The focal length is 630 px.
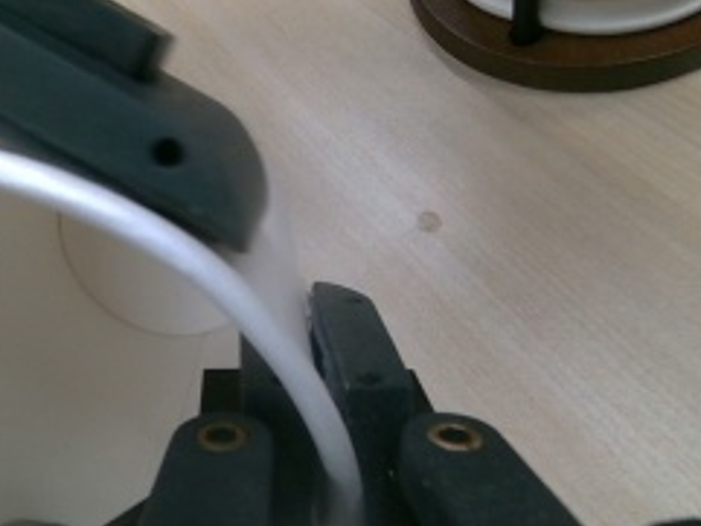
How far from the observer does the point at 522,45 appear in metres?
0.184

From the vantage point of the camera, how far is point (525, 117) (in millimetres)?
188

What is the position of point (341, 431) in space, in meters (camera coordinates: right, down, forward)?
(-0.001, 0.020, 0.074)

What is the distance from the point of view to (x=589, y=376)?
157mm

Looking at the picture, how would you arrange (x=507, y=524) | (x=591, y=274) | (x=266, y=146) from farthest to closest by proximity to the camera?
1. (x=266, y=146)
2. (x=591, y=274)
3. (x=507, y=524)

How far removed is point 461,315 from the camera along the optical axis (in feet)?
0.550

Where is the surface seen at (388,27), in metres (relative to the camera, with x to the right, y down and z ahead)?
(0.011, -0.075, 0.211)

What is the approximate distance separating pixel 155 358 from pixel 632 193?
0.430 feet

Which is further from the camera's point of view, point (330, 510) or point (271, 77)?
point (271, 77)

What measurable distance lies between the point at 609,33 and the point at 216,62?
119 mm

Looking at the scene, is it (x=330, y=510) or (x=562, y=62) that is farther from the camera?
(x=562, y=62)

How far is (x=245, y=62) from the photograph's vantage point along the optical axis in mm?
216

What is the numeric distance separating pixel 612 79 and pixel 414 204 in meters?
0.060

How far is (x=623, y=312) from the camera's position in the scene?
162mm

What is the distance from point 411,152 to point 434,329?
0.178 ft

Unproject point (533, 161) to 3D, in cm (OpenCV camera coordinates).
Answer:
(4.8, -2.7, 18.2)

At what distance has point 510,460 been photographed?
2.73 inches

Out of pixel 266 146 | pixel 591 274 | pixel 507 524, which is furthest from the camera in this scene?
pixel 266 146

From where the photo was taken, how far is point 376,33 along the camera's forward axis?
21.0 centimetres

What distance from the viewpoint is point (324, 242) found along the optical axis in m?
0.183

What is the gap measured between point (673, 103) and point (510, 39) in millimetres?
45

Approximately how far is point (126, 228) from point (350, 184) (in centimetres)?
13.0

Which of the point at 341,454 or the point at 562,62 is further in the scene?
the point at 562,62
